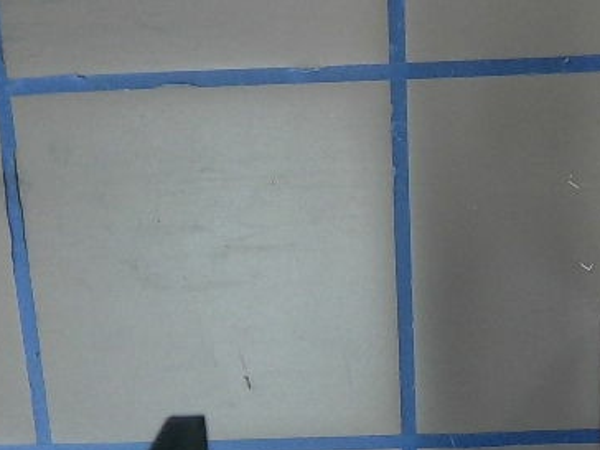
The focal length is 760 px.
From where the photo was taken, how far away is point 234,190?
47.4cm

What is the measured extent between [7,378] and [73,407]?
0.05 m

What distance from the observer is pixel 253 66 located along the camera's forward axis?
461 mm

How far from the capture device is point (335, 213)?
46.8 cm

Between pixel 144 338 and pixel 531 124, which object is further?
pixel 144 338

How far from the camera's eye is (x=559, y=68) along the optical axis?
1.429 ft

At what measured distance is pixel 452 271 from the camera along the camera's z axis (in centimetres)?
46.4

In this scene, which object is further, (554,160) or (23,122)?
(23,122)

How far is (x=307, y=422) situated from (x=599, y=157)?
246 millimetres

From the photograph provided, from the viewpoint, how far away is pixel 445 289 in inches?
18.35

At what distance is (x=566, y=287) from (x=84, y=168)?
0.30m

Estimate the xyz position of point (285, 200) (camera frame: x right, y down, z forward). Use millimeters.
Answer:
(-8, -15, 471)

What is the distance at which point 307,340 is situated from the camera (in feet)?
1.58

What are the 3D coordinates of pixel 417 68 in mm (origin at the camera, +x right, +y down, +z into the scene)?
(70, -93, 447)

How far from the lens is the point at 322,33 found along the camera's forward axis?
453 mm

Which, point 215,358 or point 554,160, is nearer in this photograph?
point 554,160

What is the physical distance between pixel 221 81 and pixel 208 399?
20.1 centimetres

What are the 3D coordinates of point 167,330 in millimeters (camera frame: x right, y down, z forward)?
(-83, 66, 494)

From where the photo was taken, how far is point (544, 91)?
1.442 feet

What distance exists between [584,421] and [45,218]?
0.36 m

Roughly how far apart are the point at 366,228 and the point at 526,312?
4.41 inches
